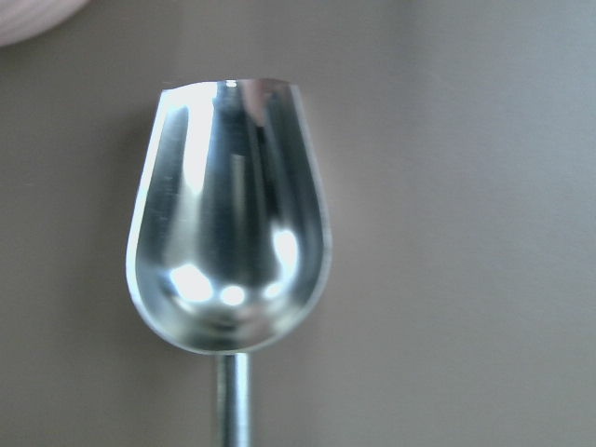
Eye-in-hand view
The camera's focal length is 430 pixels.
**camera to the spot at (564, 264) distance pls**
0.254 m.

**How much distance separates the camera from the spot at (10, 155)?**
0.265 m.

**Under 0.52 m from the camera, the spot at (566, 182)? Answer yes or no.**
Yes.

